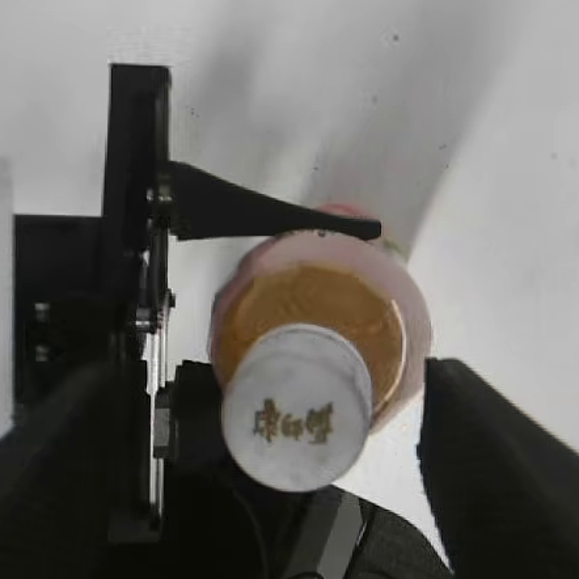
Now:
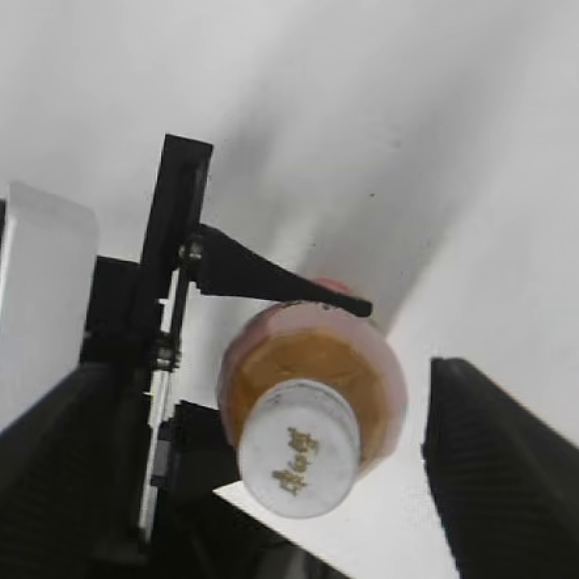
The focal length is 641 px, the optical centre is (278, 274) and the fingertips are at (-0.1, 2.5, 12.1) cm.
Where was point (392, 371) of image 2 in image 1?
[409, 298]
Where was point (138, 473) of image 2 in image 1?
[140, 446]
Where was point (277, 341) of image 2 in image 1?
[267, 281]
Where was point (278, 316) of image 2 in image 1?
[267, 253]
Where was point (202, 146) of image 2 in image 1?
[156, 70]
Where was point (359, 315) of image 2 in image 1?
[365, 238]
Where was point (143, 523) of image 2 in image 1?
[153, 497]
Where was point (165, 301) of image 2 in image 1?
[142, 253]
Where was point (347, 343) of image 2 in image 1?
[350, 274]
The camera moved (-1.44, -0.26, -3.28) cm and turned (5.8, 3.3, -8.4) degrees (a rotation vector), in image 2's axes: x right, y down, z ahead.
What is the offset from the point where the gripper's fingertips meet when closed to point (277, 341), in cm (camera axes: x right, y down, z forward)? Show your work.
In image 1: (267, 281)
Lens distortion: small
With the camera's turn undone = (267, 281) rotated by (-5.8, -3.3, 8.4) degrees = (224, 342)
Shift in x = 224 - 277 = -53 px
Pixels from centre = 224 - 278 = -54 px
Depth = (focal length × move right - pixels from centre × move ahead) / shift = (641 × (-1.44) - (-54) × (-3.28)) / (-53) = (-923.04 - 177.12) / (-53) = -1100.16 / (-53) = 20.8 cm
Right of the camera = (x - centre x) × depth / focal length = (277 - 278) × 20.8 / 641 = 0.0 cm
Down from the camera = (y - centre y) × depth / focal length = (341 - 274) × 20.8 / 641 = 2.2 cm
From the fingertips = (right, down, depth) - fingertips = (0.0, 2.2, 20.8) - (-0.1, 2.5, 12.1) = (0.1, -0.3, 8.7) cm
Between the fingers? no
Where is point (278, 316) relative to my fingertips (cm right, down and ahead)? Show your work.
In image 1: (267, 253)
Lens distortion: small
With the camera's turn undone = (267, 253) rotated by (-5.8, -3.3, 8.4) degrees = (228, 314)
Shift in x = 228 - 278 = -50 px
Pixels from centre = 228 - 278 = -50 px
Depth = (focal length × move right - pixels from centre × move ahead) / shift = (641 × (-1.44) - (-50) × (-3.28)) / (-50) = (-923.04 - 164) / (-50) = -1087.04 / (-50) = 21.7 cm
Right of the camera = (x - centre x) × depth / focal length = (278 - 278) × 21.7 / 641 = 0.0 cm
Down from the camera = (y - centre y) × depth / focal length = (316 - 274) × 21.7 / 641 = 1.4 cm
From the fingertips = (right, down, depth) - fingertips = (0.0, 1.4, 21.7) - (-0.1, 2.5, 12.1) = (0.1, -1.1, 9.6) cm
Between the fingers? no
